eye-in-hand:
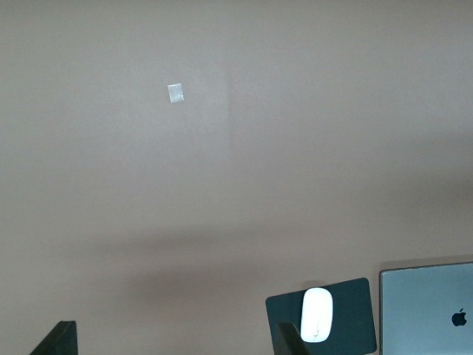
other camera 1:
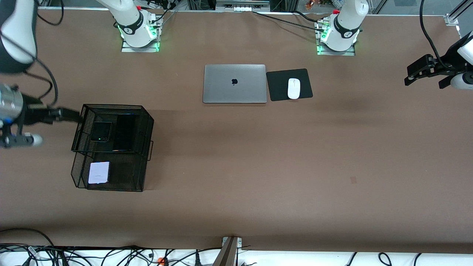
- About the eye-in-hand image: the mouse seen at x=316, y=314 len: 4.3 in
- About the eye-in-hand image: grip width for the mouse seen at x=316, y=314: 2.3 in
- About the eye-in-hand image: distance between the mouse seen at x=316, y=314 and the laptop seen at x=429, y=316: 9.3 in
